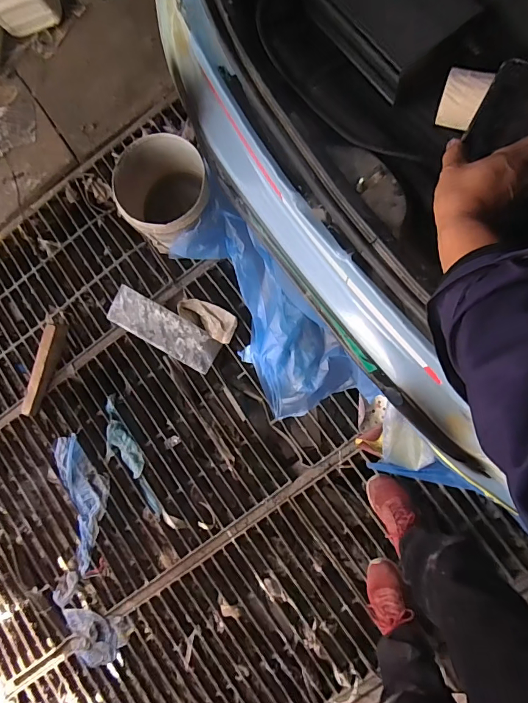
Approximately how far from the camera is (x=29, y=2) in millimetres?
1433

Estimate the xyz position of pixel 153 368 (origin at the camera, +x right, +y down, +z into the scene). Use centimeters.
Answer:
(-35.8, 5.7, 136.4)

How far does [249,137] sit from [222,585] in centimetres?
121.0

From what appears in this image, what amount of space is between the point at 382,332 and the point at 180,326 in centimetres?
80.8

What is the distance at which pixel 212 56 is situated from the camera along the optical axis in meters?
0.68

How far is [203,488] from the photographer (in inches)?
51.70

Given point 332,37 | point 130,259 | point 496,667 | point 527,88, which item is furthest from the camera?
point 130,259

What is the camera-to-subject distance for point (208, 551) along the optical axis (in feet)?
4.20

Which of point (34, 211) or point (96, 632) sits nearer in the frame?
point (96, 632)

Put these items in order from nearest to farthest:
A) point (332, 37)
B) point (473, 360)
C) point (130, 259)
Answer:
point (473, 360) < point (332, 37) < point (130, 259)

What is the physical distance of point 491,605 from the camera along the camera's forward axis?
0.60 m

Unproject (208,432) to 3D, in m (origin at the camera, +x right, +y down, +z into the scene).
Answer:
(-0.177, 0.256, 1.327)

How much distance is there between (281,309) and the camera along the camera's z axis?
1.16 meters

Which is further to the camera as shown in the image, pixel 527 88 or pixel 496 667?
pixel 496 667

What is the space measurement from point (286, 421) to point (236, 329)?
32.5cm

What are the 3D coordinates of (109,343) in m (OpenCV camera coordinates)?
(-0.509, -0.025, 1.381)

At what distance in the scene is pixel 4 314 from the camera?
1.47 metres

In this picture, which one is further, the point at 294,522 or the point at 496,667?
the point at 294,522

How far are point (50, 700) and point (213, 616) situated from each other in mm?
615

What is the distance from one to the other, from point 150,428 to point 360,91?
3.571 ft

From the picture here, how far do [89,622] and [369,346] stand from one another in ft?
4.23

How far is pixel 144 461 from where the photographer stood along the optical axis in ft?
4.40

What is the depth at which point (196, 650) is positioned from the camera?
126.5 centimetres
